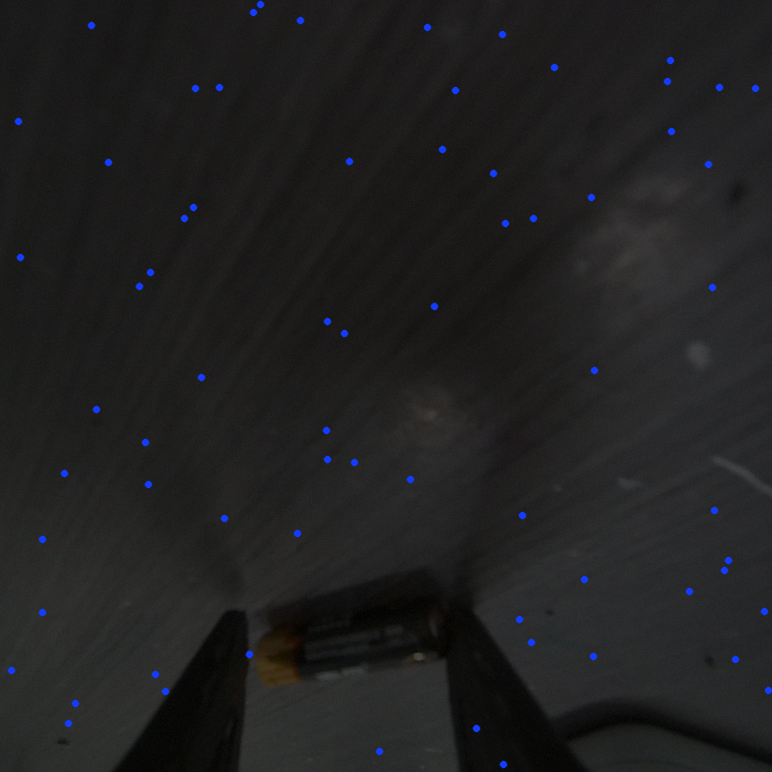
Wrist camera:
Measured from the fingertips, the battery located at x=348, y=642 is 2 mm away.
